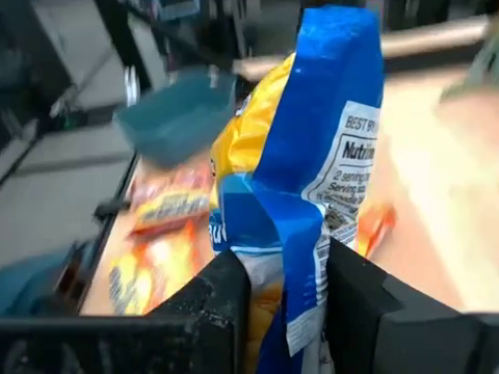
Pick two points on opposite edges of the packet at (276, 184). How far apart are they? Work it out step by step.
Physical size ≈ 4.2 cm
Edge pixels: (215, 173), (360, 201)
Size in pixels = √((360 − 215)² + (201 − 173)²) = 148 px
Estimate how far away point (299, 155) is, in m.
0.082
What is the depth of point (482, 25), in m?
0.691
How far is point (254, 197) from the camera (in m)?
0.080
